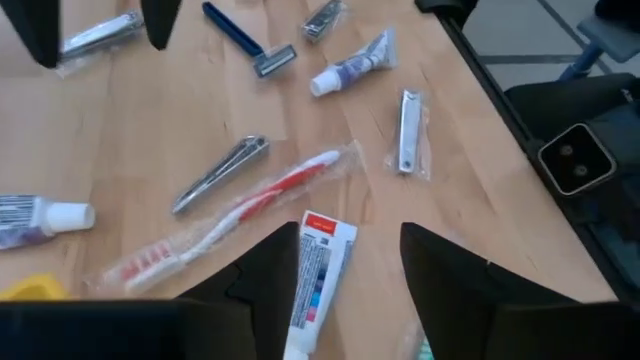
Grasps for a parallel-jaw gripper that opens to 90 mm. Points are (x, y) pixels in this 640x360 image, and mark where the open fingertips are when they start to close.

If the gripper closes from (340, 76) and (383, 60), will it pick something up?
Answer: No

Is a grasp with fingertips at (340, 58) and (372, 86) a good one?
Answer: Yes

